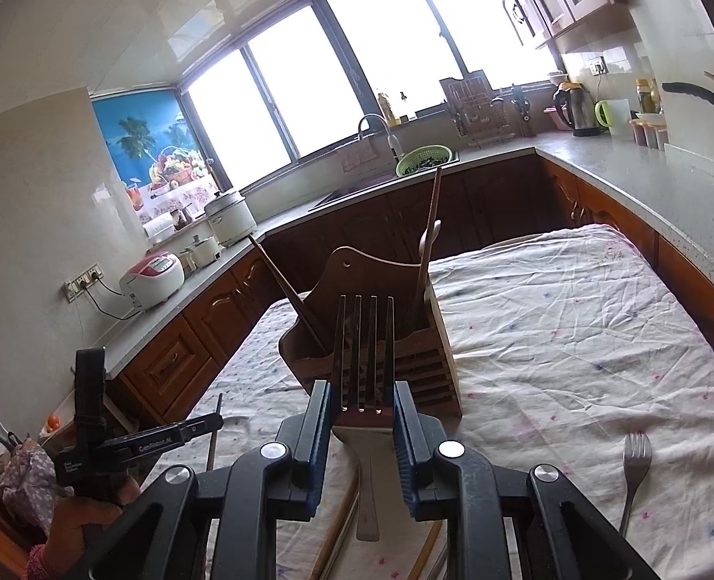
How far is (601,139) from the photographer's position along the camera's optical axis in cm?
88.9

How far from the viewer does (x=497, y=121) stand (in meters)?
1.412

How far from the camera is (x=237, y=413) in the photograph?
0.453m

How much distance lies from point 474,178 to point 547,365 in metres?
1.162

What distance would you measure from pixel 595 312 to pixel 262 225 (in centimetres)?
205.1

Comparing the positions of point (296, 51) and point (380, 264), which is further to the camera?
point (296, 51)

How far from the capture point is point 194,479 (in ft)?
0.193

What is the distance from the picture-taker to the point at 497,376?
32.6 cm

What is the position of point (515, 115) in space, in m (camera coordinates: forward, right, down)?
(1.362, 0.830, -0.937)

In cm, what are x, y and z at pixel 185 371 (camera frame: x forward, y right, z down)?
(111.0, -68.2, 31.4)

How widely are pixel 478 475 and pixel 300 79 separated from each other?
2469 mm

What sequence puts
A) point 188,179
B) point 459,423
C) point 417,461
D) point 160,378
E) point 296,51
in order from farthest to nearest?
point 188,179, point 296,51, point 160,378, point 459,423, point 417,461

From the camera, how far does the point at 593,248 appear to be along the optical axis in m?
0.434

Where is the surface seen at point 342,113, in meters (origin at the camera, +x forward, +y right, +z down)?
(1.992, -0.100, -1.236)

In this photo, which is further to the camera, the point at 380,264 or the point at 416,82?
the point at 416,82

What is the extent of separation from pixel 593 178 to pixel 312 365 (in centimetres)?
77.2

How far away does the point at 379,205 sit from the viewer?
1.465m

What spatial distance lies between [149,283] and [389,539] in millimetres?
1402

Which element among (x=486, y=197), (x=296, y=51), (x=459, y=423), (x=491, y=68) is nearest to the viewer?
(x=459, y=423)

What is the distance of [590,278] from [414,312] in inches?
12.07

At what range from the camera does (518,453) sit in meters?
0.233

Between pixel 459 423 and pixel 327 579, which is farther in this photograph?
pixel 459 423

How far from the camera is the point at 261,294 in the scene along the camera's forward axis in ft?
5.279
